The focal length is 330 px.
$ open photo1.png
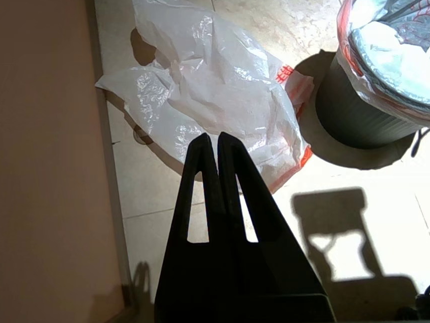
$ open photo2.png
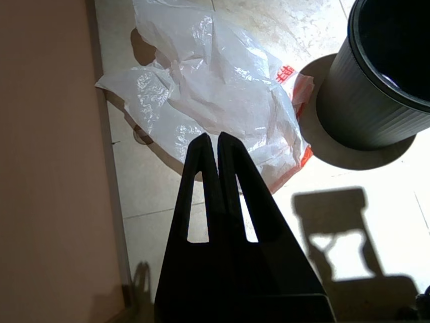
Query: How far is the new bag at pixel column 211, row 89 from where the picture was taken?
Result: around 59.3 cm
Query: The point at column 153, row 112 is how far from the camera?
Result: around 67.9 cm
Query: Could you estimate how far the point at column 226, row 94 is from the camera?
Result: around 58.0 cm
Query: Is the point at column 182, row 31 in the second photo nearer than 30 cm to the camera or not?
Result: no
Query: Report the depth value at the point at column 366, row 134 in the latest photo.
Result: around 64.5 cm
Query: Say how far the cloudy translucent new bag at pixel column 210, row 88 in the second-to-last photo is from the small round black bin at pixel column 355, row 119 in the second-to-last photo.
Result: around 26.9 cm
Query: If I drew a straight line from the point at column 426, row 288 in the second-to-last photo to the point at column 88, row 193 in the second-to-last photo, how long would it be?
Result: around 65.9 cm
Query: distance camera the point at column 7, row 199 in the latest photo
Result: around 30.4 cm
